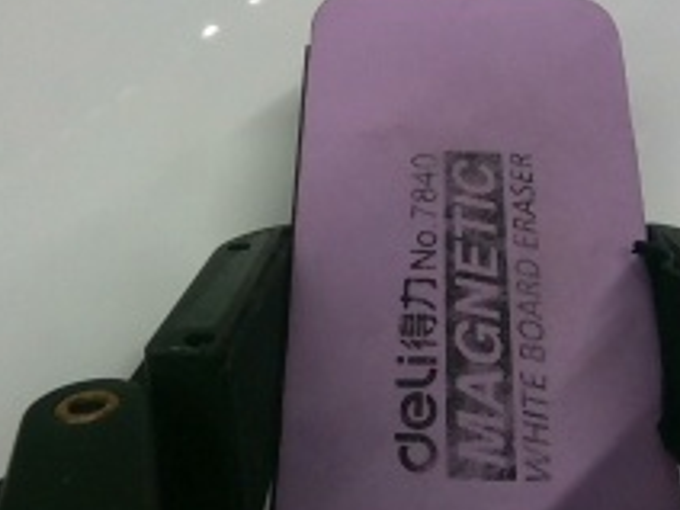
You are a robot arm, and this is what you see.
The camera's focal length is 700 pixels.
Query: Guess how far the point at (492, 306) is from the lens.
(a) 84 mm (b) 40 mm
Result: (a)
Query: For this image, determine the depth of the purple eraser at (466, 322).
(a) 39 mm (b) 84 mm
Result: (b)
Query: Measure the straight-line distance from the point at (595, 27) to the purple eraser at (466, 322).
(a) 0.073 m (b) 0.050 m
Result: (b)
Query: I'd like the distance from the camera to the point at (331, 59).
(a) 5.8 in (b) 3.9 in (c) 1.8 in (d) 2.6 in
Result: (b)
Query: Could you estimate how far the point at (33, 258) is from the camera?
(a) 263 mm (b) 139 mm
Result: (b)
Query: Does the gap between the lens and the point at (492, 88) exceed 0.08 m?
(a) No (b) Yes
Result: (b)
